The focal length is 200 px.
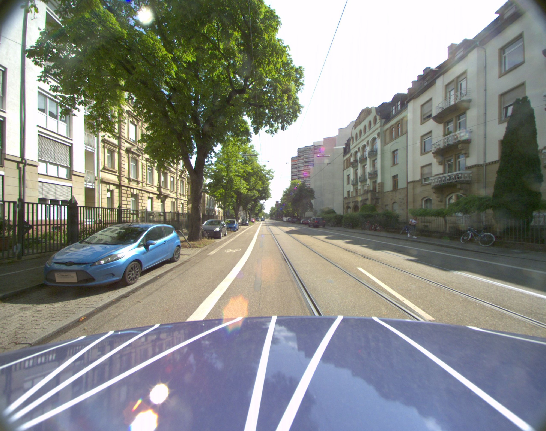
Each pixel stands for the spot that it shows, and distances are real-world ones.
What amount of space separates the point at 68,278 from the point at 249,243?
942 cm

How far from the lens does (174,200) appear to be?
30.9 meters

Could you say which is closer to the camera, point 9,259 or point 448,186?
point 9,259

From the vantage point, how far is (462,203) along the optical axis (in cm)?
1271

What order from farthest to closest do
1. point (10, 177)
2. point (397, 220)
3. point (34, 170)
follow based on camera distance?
point (397, 220) → point (34, 170) → point (10, 177)

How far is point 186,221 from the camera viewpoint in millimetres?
20702

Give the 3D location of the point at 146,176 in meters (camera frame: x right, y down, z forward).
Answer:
(-15.11, -4.64, 23.61)

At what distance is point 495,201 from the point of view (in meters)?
10.4

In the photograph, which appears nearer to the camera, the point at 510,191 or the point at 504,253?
the point at 504,253

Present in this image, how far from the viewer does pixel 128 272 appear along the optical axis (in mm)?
4708

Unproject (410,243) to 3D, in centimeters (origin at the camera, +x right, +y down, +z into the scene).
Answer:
(923, 186, 1295)

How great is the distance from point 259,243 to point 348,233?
444 inches

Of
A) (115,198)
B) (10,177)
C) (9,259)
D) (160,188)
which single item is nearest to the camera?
(9,259)

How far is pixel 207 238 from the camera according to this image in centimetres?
1460

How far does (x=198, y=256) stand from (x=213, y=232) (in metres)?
5.51

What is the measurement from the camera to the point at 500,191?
10.0 meters

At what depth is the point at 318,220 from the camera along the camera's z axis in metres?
31.2

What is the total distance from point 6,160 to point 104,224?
6758 millimetres

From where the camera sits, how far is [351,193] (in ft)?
132

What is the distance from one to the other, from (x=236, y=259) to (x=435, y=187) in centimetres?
2092

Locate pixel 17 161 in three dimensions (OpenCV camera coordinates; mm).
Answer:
(-14465, -3030, 11243)

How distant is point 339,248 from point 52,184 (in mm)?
18861

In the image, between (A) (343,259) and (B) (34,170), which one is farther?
(B) (34,170)
